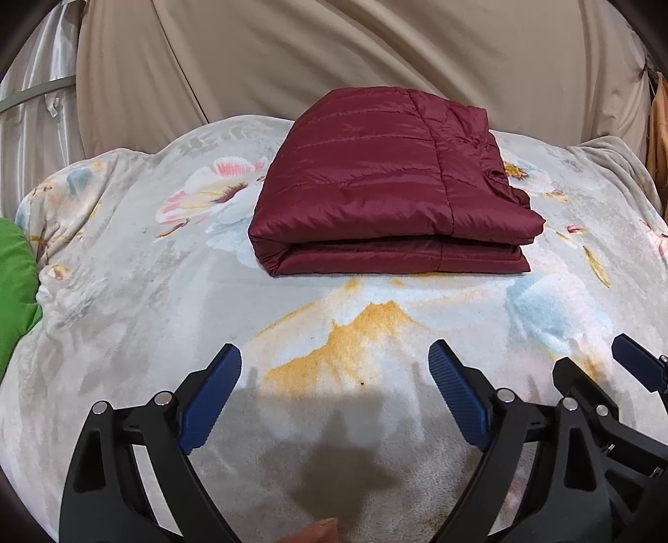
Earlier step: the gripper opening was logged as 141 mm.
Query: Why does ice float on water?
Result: Ice floats because it is less dense than liquid water.
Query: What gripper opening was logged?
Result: The logged gripper opening was 141 mm.
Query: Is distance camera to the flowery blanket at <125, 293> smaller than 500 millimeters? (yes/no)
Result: Yes
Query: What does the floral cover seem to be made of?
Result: Soft, plush fabric
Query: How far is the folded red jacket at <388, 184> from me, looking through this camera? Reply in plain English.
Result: Its depth is about 176 millimeters.
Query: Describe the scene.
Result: A folded, quilted maroon item sits on a pale surface covered with floral fabric. Black gripper fingers with dark blue pads reach in from the bottom and right, and beige fabric covers the background. Something bright green is partly visible at the left edge.
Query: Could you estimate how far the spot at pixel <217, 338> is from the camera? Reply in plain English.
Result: 165 millimeters.
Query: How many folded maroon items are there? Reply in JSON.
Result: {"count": 1}
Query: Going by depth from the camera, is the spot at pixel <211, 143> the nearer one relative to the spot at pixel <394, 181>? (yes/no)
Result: No
